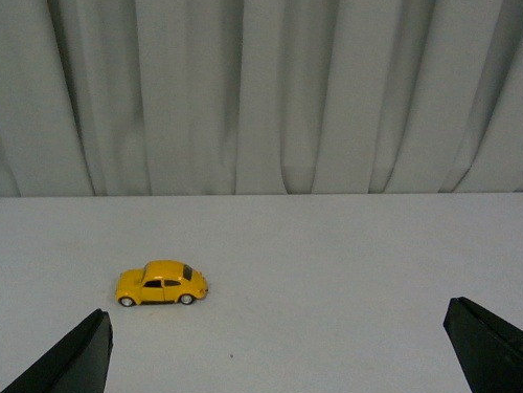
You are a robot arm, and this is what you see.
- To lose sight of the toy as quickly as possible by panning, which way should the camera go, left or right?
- Right.
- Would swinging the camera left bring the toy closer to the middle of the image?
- Yes.
